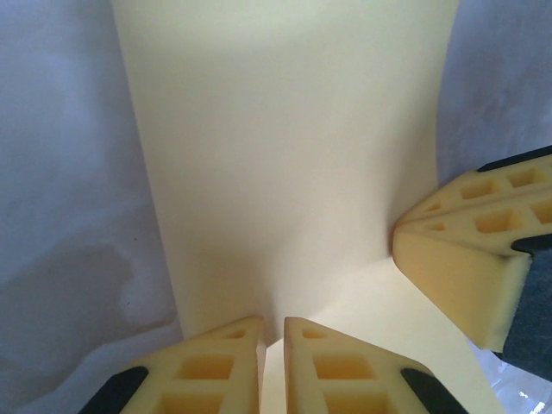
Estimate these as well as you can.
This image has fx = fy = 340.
Query: Pick the nearer of point (334, 128) and point (41, 239).
Result: Point (41, 239)
Query: Estimate the real-world distance between point (334, 128) and point (238, 105). No need to be exact.
Result: 1 in
Query: What's the z-distance of point (398, 266) from the camera? No need to be exact.
Result: 4 in
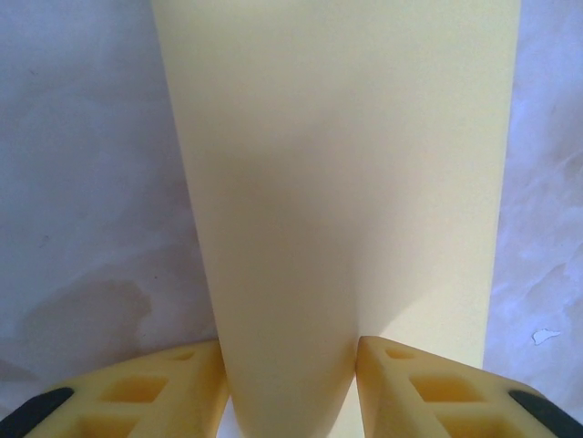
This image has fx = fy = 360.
Query: Pick the nearer of point (158, 245) and point (440, 330).
Result: Point (158, 245)
Query: Estimate the real-world distance between point (440, 330) and point (26, 226). No need to be exact.
Result: 4 in
Query: What's the z-distance of point (496, 135) from the camera? No need to be exact.
Result: 4 in
